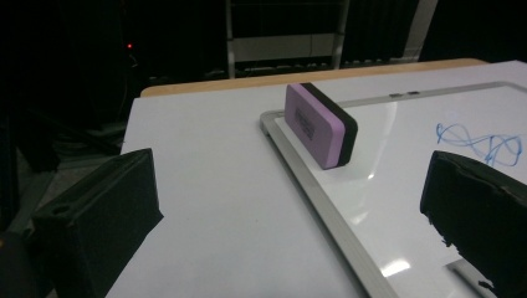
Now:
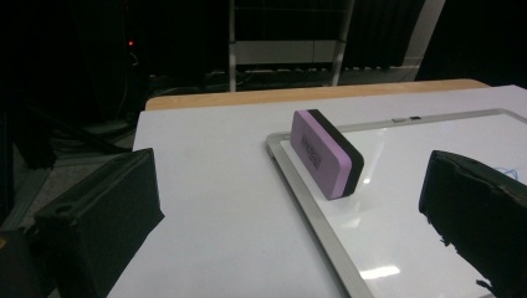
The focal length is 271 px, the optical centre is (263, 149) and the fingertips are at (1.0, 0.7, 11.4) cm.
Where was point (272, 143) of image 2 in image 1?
[266, 120]
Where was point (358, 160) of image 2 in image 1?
[352, 125]
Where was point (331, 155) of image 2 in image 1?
[323, 122]
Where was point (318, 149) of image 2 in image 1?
[311, 119]
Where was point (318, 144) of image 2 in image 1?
[311, 114]
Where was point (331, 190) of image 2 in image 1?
[325, 158]
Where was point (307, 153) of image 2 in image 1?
[301, 125]
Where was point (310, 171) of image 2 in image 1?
[304, 143]
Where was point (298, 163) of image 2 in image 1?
[293, 137]
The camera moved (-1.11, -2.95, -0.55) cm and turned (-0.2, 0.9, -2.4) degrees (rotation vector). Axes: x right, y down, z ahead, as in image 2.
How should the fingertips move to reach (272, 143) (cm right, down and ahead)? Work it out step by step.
In image 1: (266, 120)
Lens distortion: small
Without the rotation = (266, 120) rotated by (0.2, -0.9, 2.4) degrees = (263, 119)
Disparity in y = 119 - 143 = -24 px
Pixels from centre = 119 - 149 = -30 px
Depth = (focal length · move down - pixels from centre · move ahead) / disparity = (271 · (-2.95) - (-30) · (-0.55)) / (-24) = (-799.45 - 16.5) / (-24) = -815.95 / (-24) = 34.0 cm
Right of the camera = (x - centre x) · depth / focal length = (272 - 263) · 34.0 / 271 = 1.1 cm
Down from the camera = (y - centre y) · depth / focal length = (143 - 149) · 34.0 / 271 = -0.8 cm
From the fingertips = (right, down, depth) - fingertips = (1.1, -0.8, 34.0) - (1.0, 0.7, 11.4) = (0.1, -1.5, 22.6) cm
Would closing now pinch that exact spot? no
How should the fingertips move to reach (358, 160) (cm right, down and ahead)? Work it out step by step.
In image 1: (352, 125)
Lens distortion: small
Without the rotation = (352, 125) rotated by (0.2, -0.9, 2.4) degrees = (348, 128)
Disparity in y = 128 - 160 = -32 px
Pixels from centre = 128 - 149 = -21 px
Depth = (focal length · move down - pixels from centre · move ahead) / disparity = (271 · (-2.95) - (-21) · (-0.55)) / (-32) = (-799.45 - 11.55) / (-32) = -811 / (-32) = 25.3 cm
Right of the camera = (x - centre x) · depth / focal length = (358 - 263) · 25.3 / 271 = 8.9 cm
Down from the camera = (y - centre y) · depth / focal length = (160 - 149) · 25.3 / 271 = 1.0 cm
From the fingertips = (right, down, depth) - fingertips = (8.9, 1.0, 25.3) - (1.0, 0.7, 11.4) = (7.9, 0.3, 13.9) cm
Would closing now pinch that exact spot? no
